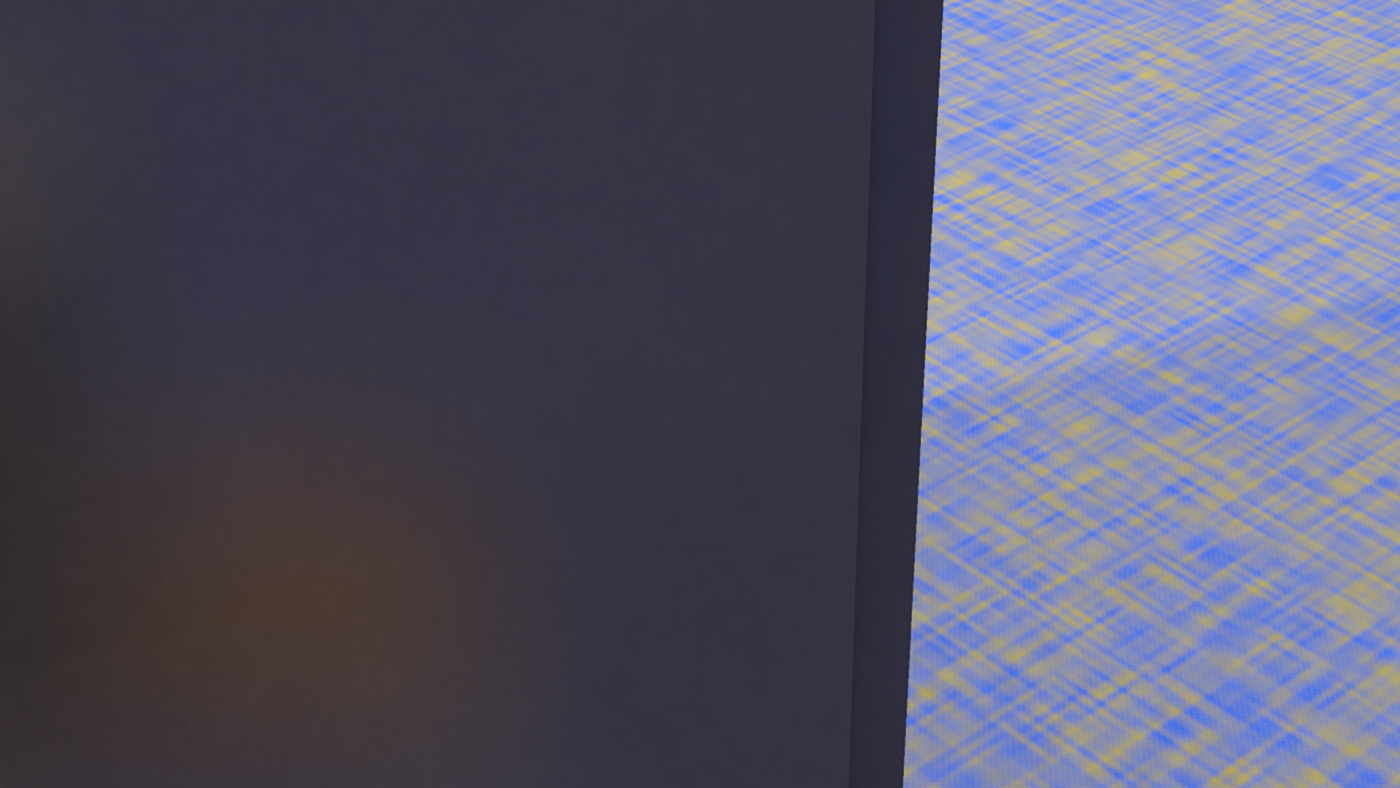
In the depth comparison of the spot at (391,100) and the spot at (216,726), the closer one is the spot at (391,100).
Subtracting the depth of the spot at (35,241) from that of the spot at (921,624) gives 0.55m.
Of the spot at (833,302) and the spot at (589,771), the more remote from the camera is the spot at (589,771).
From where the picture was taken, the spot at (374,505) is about 0.28m away.
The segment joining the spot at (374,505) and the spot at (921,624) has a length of 0.55m.
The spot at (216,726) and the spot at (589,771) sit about 0.05m from each other.
